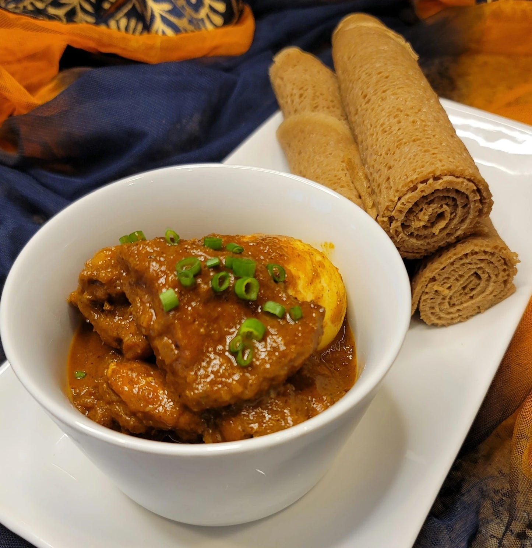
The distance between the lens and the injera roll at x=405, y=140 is 40.7 cm.
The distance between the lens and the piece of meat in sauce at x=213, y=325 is 30.4 cm.
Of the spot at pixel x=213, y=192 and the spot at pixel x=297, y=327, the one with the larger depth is the spot at pixel x=213, y=192.
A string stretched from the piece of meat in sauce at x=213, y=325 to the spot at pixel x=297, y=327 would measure 3.1 cm.
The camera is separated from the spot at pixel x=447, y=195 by 38.3 cm.
